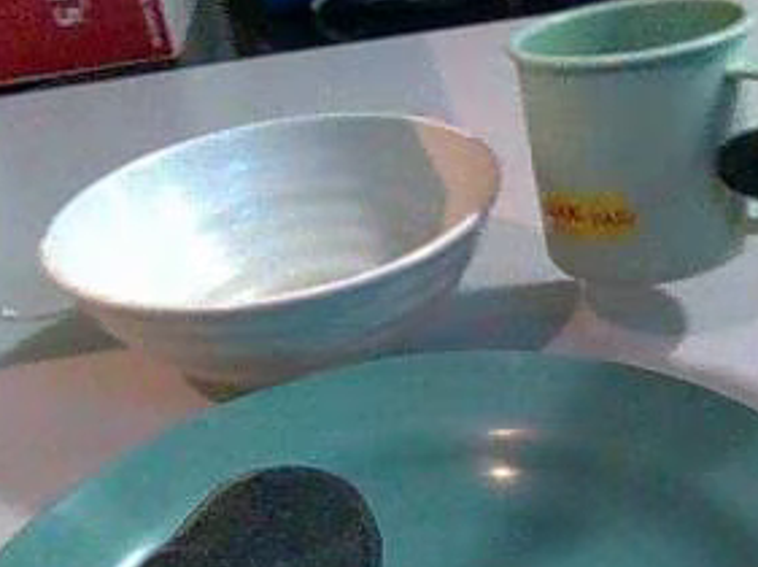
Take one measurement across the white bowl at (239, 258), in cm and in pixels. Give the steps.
Actual size ≈ 14.1 cm
Edge pixels: (78, 304), (499, 184)
Size in the image = sqrt((499 - 78)^2 + (304 - 184)^2) = 438 px
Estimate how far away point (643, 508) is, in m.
0.300
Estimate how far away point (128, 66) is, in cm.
75.7
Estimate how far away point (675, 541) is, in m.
0.288
